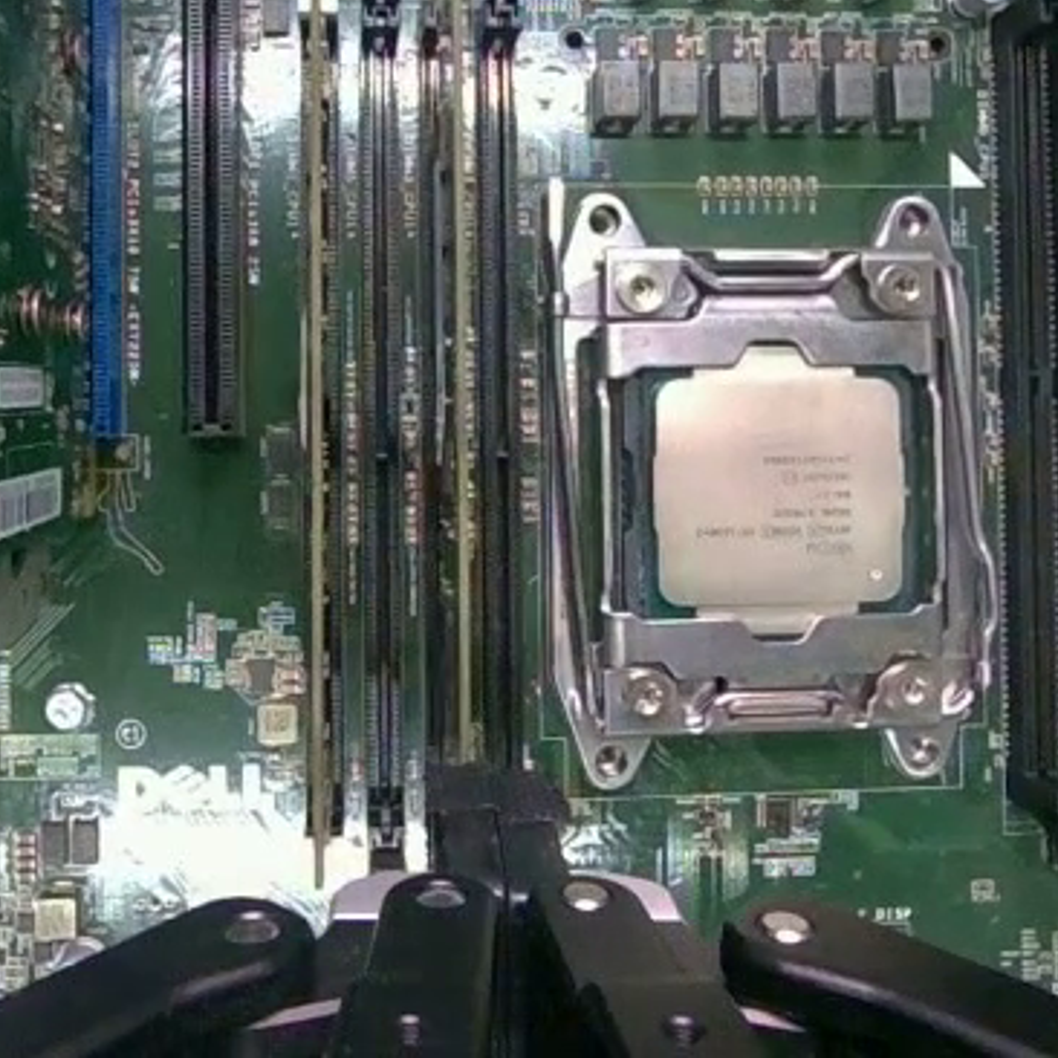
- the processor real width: 4.4 cm
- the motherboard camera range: 19.7 cm
